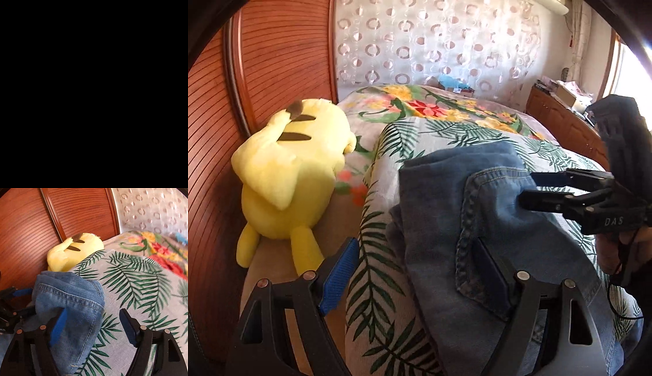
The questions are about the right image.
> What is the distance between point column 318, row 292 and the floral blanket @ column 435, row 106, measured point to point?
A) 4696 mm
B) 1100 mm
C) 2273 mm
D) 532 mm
B)
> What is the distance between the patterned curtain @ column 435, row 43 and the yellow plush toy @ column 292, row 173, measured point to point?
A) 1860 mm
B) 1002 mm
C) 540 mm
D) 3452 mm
A)
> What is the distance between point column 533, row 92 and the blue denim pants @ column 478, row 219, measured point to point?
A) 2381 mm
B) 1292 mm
A)
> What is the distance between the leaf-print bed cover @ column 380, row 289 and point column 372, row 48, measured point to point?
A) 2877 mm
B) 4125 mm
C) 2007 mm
C)
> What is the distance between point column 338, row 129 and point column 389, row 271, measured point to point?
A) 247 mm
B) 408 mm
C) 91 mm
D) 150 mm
B)
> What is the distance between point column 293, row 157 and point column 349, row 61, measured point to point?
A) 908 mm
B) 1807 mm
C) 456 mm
B)
